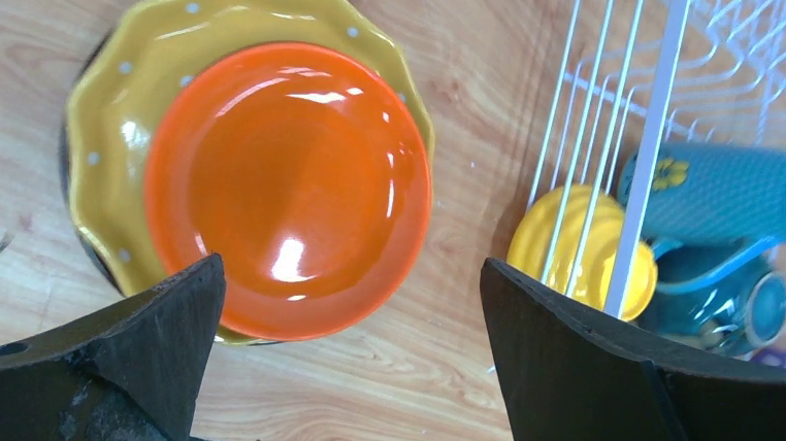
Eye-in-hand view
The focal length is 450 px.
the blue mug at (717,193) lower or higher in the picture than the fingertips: higher
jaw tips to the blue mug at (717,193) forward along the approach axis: 12 cm
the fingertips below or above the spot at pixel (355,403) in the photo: above
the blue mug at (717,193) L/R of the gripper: right
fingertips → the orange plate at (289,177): 10 cm
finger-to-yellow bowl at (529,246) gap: 20 cm
